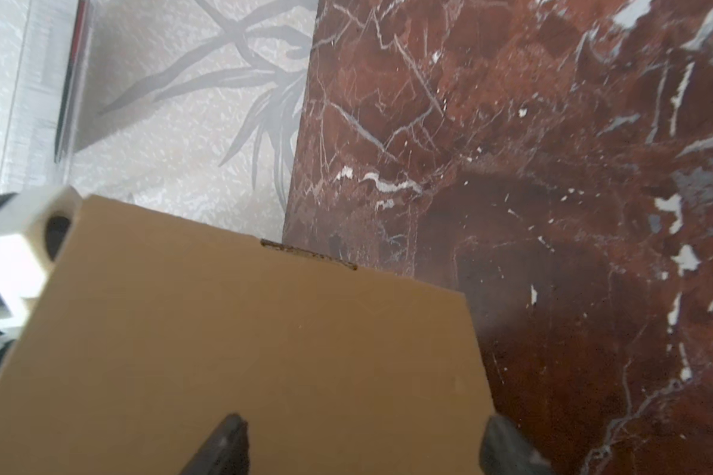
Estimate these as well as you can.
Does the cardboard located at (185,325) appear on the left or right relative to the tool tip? left
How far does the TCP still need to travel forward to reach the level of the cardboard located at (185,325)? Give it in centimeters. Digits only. 3.0
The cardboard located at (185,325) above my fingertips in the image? yes
